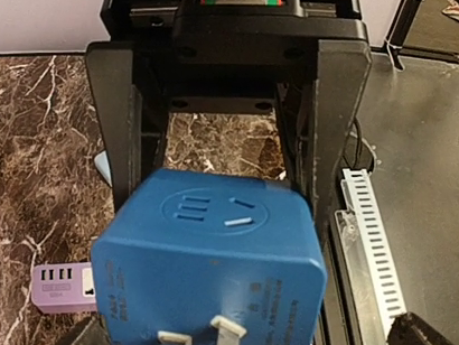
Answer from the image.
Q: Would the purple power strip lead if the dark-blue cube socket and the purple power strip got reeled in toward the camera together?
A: No.
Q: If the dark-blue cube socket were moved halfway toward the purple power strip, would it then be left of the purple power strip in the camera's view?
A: No.
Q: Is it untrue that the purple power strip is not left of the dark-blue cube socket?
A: Yes.
